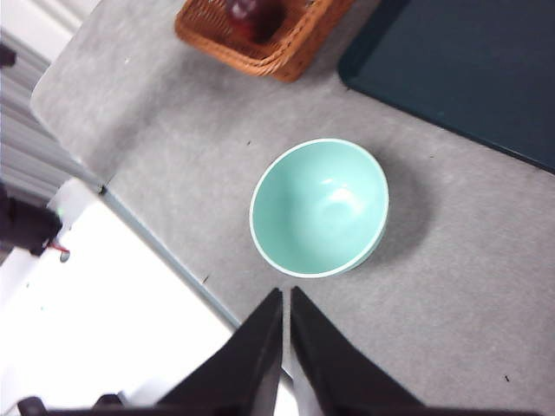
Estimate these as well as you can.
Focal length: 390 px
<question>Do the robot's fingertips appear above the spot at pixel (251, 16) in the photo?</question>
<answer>no</answer>
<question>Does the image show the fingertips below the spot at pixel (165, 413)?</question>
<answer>no</answer>
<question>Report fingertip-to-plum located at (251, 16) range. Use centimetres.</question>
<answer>40.2</answer>
